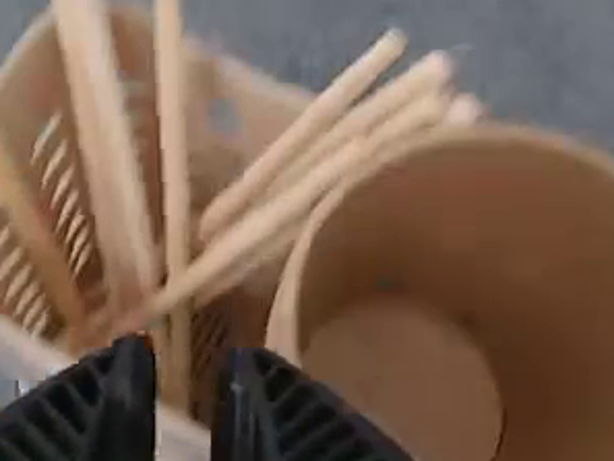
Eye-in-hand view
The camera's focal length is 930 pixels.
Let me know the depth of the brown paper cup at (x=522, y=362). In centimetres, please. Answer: 21.9cm.
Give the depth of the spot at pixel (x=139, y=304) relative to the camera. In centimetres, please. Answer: Maybe 23.8cm.
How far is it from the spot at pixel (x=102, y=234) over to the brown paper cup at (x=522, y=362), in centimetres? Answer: I'd say 10.3cm.
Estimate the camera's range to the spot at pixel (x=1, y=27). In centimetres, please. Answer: It's 36.8cm away.
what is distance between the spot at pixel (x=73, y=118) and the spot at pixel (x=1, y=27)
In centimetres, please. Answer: That's roughly 17.9cm.
